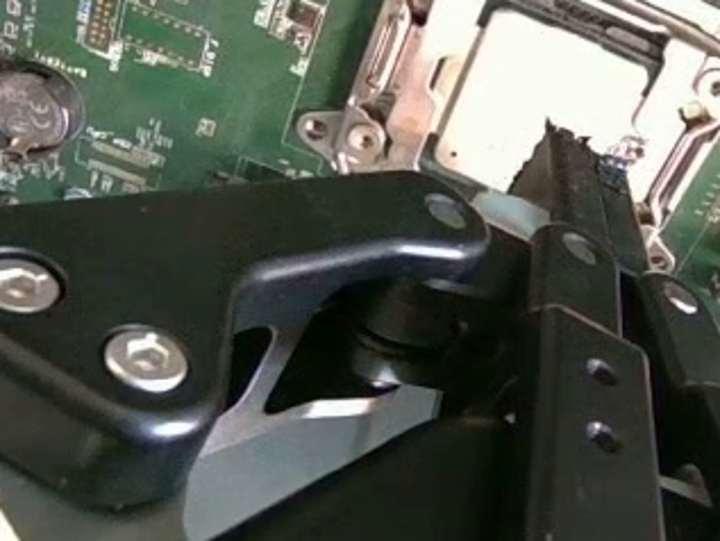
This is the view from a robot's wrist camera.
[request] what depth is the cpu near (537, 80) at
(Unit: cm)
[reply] 19.9cm
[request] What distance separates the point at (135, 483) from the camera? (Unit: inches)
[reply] 2.9in
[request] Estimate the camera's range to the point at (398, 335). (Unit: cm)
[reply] 11.1cm
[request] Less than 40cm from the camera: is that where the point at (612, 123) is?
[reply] yes
